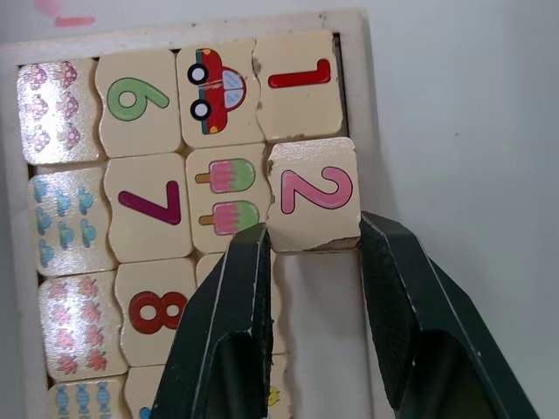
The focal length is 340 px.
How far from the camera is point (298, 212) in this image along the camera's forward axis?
0.099 metres

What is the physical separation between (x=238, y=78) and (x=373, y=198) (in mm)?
60

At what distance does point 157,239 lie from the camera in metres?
0.116

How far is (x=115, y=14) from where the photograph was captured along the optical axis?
0.386ft

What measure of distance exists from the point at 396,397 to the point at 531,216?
85 mm

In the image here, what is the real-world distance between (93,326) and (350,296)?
89 mm

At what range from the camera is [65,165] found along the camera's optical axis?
117mm

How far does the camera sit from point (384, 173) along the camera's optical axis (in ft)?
0.378

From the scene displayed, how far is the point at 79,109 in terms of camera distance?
116 mm

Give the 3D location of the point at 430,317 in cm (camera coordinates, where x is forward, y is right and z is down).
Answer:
(6.1, 2.7, 2.0)

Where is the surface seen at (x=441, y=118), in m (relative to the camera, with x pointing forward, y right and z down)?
(0.116, 0.055, -0.031)

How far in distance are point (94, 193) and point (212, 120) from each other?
0.157 feet

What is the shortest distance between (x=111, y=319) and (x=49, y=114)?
0.241 ft

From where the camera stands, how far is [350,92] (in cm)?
11.5

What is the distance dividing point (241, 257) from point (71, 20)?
0.356 ft

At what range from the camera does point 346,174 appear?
99mm

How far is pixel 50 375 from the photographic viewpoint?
0.119m

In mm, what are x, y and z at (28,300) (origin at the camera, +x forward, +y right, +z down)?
(120, -89, 33)
